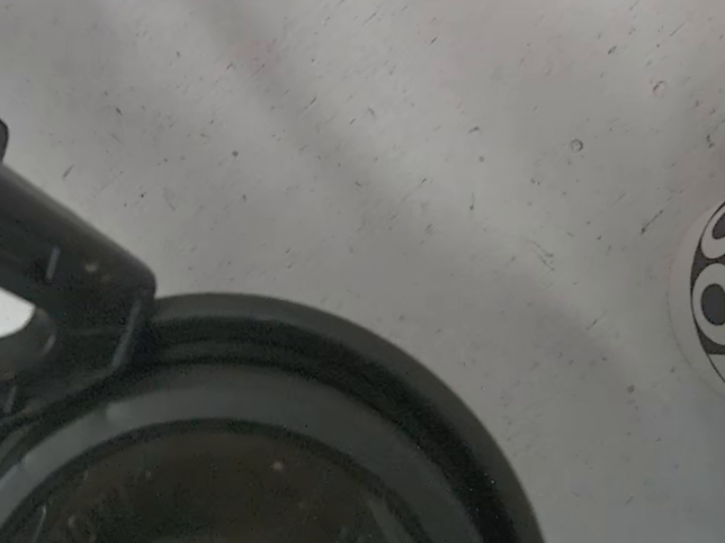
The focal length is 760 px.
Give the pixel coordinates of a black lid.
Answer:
[191,506]

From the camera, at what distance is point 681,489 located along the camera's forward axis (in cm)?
24.3

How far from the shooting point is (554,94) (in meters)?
0.24

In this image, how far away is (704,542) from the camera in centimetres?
24.4

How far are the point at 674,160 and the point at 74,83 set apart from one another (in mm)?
172

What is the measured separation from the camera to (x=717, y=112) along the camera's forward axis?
256 millimetres

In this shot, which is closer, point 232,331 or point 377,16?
point 232,331

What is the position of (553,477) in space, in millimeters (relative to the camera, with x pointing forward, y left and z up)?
(232, -47, -52)

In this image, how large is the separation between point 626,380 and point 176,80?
0.15 meters

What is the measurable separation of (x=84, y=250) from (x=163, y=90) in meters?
0.13

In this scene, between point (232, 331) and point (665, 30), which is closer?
point (232, 331)

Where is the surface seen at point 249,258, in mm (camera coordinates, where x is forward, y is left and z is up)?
(210, 32, 4)

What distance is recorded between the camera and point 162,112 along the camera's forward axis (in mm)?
206

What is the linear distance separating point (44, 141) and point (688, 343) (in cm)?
18.3

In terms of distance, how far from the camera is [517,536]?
0.317ft

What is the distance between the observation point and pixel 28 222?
8.0 cm

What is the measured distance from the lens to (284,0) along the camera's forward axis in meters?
0.22
